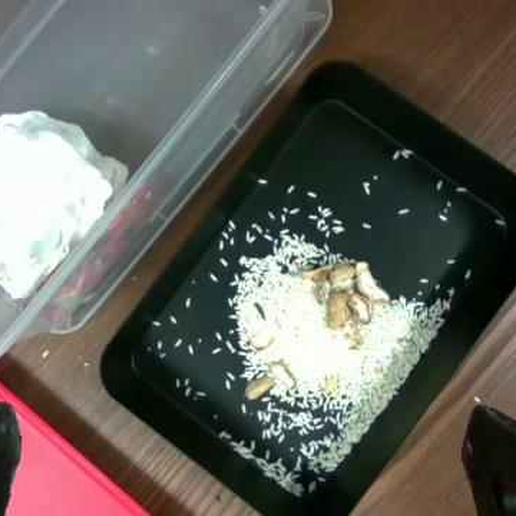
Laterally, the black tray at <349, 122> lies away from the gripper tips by 77 mm to the right.
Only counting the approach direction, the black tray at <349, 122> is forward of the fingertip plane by 276 mm.
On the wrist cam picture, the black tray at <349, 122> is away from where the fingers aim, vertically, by 20 mm up.
